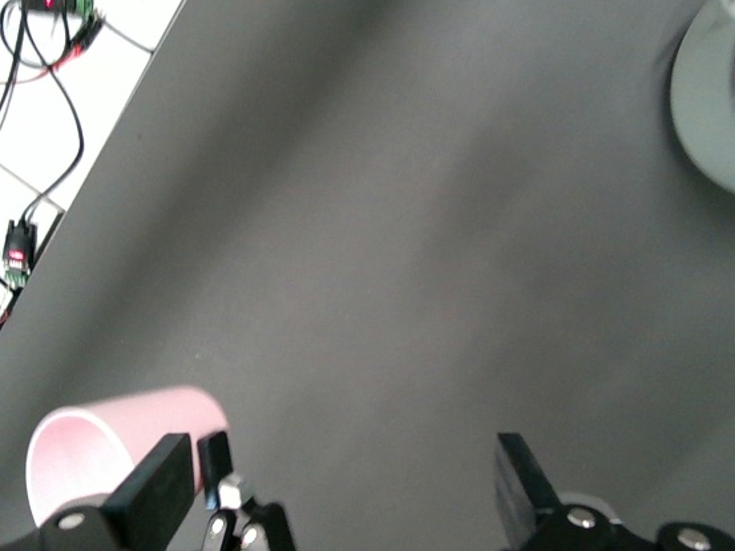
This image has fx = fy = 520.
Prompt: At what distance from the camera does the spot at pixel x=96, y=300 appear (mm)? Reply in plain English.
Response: Looking through the camera, the spot at pixel x=96, y=300 is about 683 mm away.

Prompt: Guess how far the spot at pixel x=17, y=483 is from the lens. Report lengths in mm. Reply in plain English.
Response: The spot at pixel x=17, y=483 appears at a camera distance of 765 mm.

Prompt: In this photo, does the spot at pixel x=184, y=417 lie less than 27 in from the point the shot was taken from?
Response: Yep

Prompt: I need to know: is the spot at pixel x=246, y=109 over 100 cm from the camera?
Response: Nope

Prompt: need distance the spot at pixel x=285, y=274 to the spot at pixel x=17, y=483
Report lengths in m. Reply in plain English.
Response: The distance of the spot at pixel x=285, y=274 from the spot at pixel x=17, y=483 is about 0.538 m.

